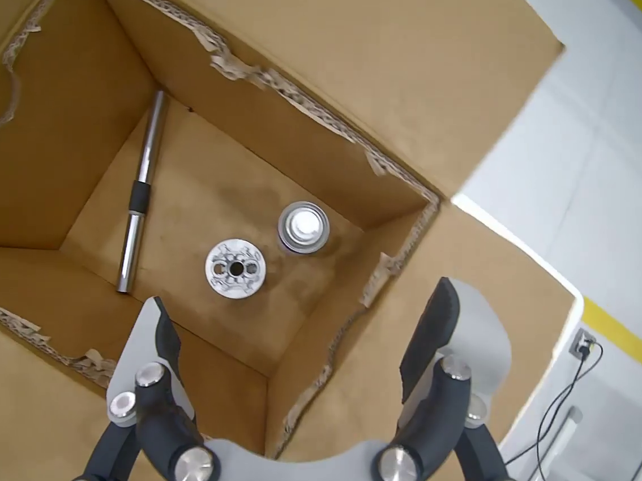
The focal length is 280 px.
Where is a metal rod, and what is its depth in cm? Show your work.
Location: (140, 198)
Endpoints: (121, 292), (161, 89)
Size in pixels = √((161 − 121)² + (292 − 89)²) = 207 px
Real size ≈ 23.4 cm
Depth = focal length × real size / size in pixels = 280 × 23.4 / 207 = 31.7 cm
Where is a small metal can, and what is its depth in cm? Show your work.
Location: (302, 227)
Endpoints: (303, 201), (303, 254)
Size in pixels = 254 − 201 = 53 px
Real size ≈ 5.5 cm
Depth = focal length × real size / size in pixels = 280 × 5.5 / 53 = 29.1 cm
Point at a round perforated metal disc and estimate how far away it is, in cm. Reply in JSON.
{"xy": [234, 269], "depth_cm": 28.3}
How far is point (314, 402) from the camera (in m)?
0.197
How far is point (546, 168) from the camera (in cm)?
101.1
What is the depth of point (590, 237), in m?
1.034
